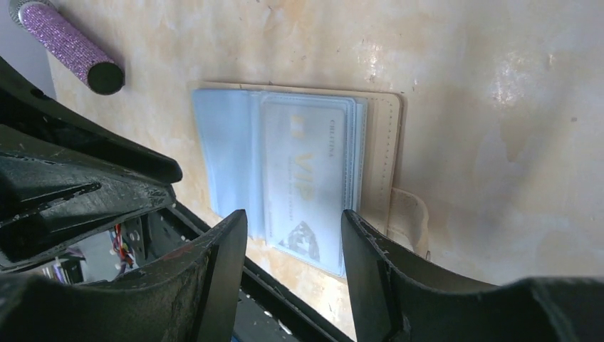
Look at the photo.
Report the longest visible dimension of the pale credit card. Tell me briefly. 8.9cm.
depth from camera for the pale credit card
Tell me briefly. Close to 16.3cm.
